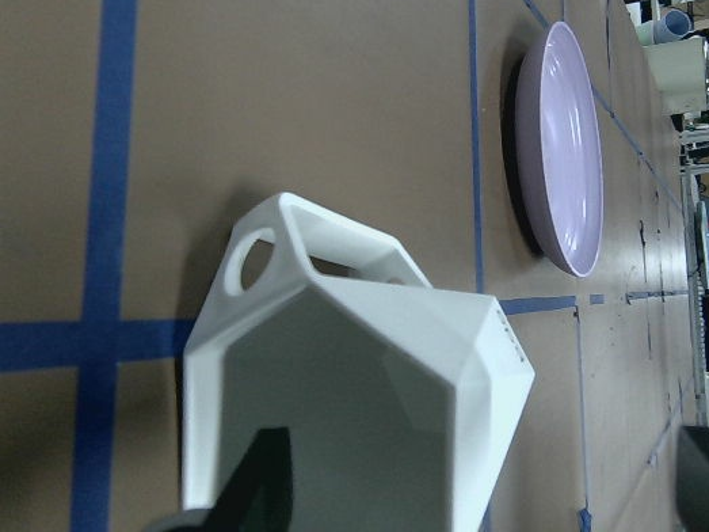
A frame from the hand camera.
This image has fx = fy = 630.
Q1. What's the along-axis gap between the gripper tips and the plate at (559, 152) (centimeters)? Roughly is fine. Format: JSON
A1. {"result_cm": 39}

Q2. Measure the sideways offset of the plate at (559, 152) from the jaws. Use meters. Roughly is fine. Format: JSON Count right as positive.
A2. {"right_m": 0.09}

